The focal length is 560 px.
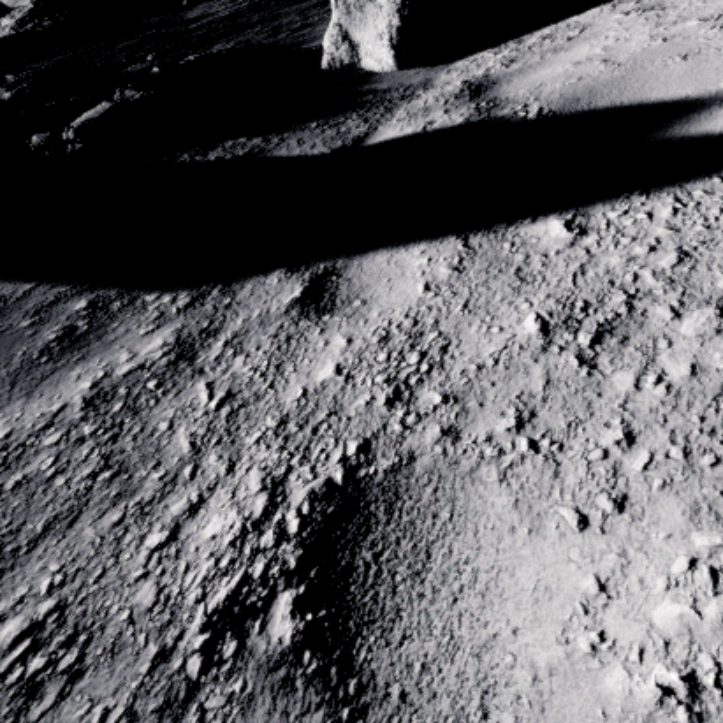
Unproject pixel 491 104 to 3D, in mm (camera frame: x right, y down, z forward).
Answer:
(906, -1788, 3660)

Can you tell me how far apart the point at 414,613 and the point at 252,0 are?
20019 millimetres

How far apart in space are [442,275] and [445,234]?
1.09ft

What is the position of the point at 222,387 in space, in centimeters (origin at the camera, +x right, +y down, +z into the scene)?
(-53, 8, 224)

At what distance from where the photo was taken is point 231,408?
2109mm

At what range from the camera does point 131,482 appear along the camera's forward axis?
197 centimetres

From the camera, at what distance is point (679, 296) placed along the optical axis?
5.29 feet

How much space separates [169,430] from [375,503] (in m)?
0.98

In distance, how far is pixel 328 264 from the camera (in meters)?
2.69

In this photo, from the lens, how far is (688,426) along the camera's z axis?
4.29ft

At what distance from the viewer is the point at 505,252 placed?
2.16m

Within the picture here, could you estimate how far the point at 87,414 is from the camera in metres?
2.39

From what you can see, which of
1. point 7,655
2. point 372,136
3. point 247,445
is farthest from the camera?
point 372,136

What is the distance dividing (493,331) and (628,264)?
19.8 inches

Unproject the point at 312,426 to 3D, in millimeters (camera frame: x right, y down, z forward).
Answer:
(-153, 193, 1852)

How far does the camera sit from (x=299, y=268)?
9.15 feet

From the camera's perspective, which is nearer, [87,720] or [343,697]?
[343,697]

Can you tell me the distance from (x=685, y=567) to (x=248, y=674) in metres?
0.93

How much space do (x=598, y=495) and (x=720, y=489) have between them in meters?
0.24

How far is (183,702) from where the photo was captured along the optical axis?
1346mm

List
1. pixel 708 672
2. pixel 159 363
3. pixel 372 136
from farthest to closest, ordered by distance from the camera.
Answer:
1. pixel 372 136
2. pixel 159 363
3. pixel 708 672

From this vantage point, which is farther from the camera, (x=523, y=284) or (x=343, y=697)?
(x=523, y=284)

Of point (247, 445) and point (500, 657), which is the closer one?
point (500, 657)
